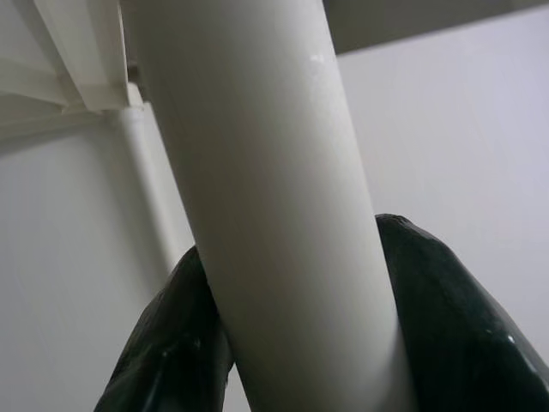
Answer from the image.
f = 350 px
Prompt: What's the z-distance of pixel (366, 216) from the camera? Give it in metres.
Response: 0.063 metres.

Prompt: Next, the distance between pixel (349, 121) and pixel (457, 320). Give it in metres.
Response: 0.039 metres.

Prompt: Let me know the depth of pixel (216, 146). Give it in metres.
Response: 0.057 metres.

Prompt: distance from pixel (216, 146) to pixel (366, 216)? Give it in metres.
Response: 0.030 metres.

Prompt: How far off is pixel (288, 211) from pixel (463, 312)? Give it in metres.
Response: 0.033 metres.

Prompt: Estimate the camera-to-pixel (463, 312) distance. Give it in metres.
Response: 0.057 metres.

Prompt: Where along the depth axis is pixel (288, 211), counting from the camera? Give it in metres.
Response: 0.057 metres.

